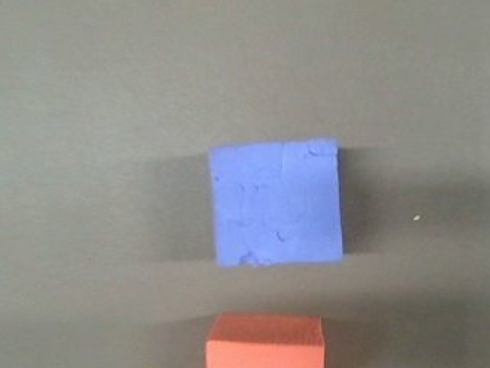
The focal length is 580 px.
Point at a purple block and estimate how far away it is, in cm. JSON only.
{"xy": [277, 210], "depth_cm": 27.6}
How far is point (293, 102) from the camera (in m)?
0.332
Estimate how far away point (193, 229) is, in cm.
33.8
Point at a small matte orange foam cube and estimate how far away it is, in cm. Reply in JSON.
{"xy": [263, 359], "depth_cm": 28.4}
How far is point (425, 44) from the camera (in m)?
0.328
